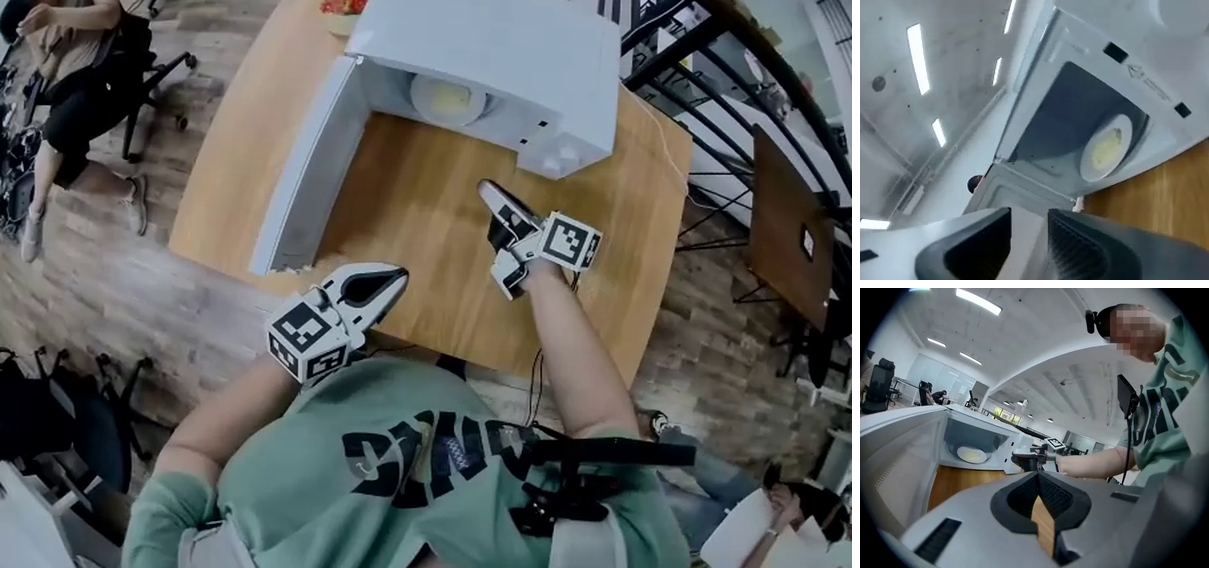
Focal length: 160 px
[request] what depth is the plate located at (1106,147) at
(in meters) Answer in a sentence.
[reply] The camera is separated from the plate located at (1106,147) by 0.311 meters.
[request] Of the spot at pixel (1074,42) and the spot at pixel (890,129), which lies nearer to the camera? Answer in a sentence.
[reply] The nearer to the camera, of the spot at pixel (1074,42) and the spot at pixel (890,129), is the spot at pixel (1074,42).
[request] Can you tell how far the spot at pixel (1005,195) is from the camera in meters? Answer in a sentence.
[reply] The camera's distance to the spot at pixel (1005,195) comes out to 0.341 meters.
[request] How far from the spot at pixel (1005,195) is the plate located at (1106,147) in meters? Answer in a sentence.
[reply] The vector from the plate located at (1106,147) to the spot at pixel (1005,195) has a length of 0.245 meters.
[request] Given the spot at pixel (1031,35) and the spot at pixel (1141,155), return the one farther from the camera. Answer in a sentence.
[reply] In terms of distance to the camera, between the spot at pixel (1031,35) and the spot at pixel (1141,155) the larger belongs to the spot at pixel (1031,35).
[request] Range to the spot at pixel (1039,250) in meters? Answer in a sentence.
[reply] The range from the camera to the spot at pixel (1039,250) is 0.310 meters.
